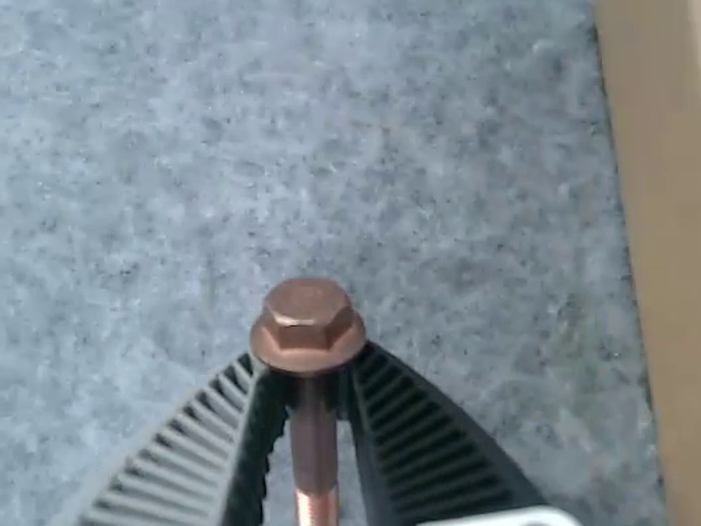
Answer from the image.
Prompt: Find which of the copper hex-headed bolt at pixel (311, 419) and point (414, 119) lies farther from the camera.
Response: Point (414, 119).

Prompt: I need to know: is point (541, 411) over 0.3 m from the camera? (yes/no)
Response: No.

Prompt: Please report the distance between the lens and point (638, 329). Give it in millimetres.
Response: 162 mm.

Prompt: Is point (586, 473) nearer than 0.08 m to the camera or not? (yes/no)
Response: No.

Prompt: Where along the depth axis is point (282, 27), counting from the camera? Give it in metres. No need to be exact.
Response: 0.17 m.

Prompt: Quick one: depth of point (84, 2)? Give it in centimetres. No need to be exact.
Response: 17 cm.

